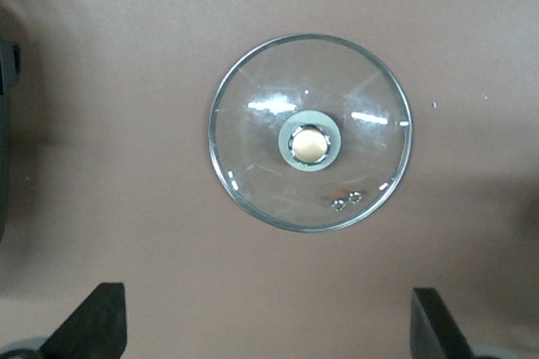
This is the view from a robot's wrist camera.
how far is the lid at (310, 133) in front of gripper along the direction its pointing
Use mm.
360 millimetres from the fingertips.
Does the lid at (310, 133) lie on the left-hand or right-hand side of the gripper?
It's right for the lid at (310, 133).
